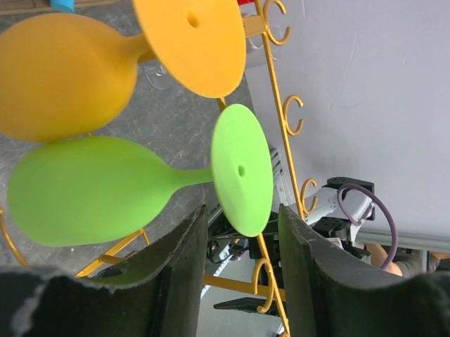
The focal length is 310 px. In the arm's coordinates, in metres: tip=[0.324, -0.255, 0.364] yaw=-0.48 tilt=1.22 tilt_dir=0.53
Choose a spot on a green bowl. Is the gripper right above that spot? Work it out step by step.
Green bowl: at (84, 189)
Going straight down, the gripper lands at: (143, 201)
Error right in the image: about -0.023 m
Error up in the image: about 0.008 m
Image right, in the arm's axes = (cos(yaw), sin(yaw)) = (cos(-0.48), sin(-0.48)) = (0.887, -0.462)
Image up, in the arm's axes = (-sin(yaw), cos(yaw)) = (0.462, 0.887)
Move = error right * image right + error up * image up = -0.023 * (0.887, -0.462) + 0.008 * (0.462, 0.887) = (-0.017, 0.018) m
Goal = tip + move = (0.324, -0.255) + (-0.017, 0.018) = (0.307, -0.237) m
Distance to move = sqrt((-0.017)^2 + 0.018^2) = 0.025 m
Lined up (within 0.02 m)? 0.025 >= 0.02, so no
